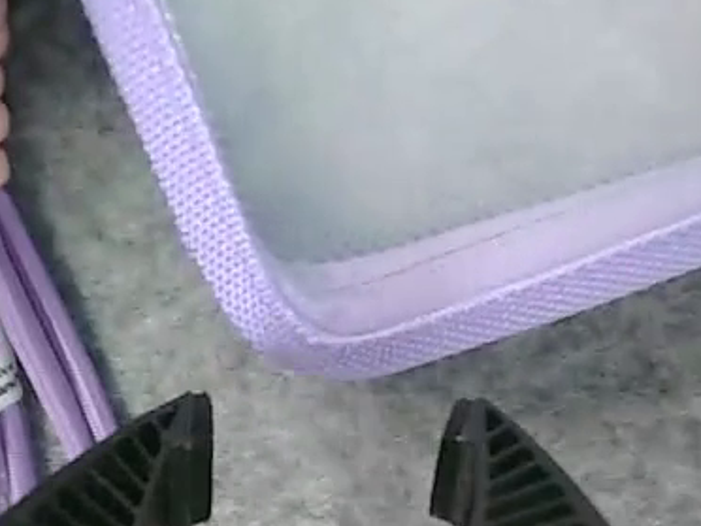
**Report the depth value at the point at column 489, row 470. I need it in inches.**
about 4.5 inches

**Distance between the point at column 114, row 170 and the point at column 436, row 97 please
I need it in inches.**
about 2.3 inches

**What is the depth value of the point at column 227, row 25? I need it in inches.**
about 5.5 inches

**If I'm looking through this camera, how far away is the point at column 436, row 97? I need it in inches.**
about 5.7 inches

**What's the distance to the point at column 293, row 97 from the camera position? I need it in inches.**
about 5.7 inches

